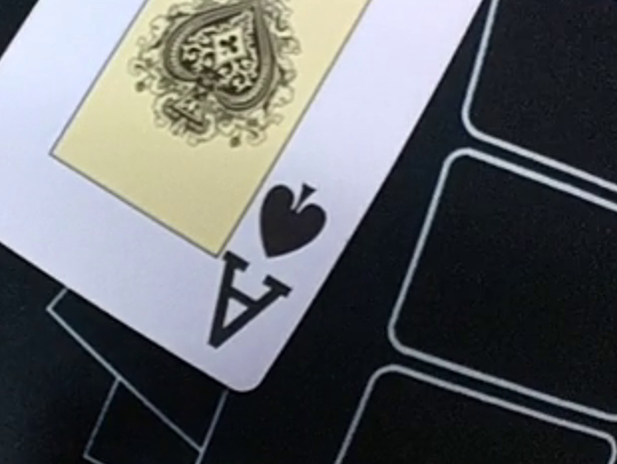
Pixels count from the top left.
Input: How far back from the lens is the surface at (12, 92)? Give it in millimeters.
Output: 103
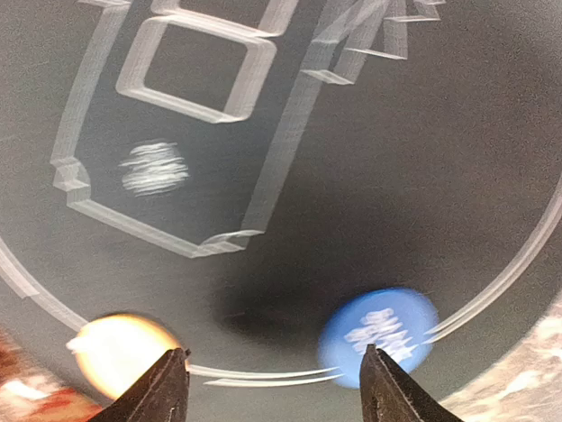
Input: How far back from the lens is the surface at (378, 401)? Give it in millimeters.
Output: 79
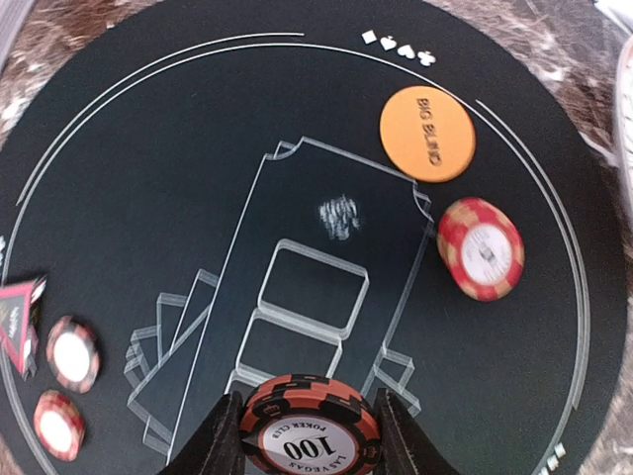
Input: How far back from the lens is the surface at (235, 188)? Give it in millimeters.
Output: 159
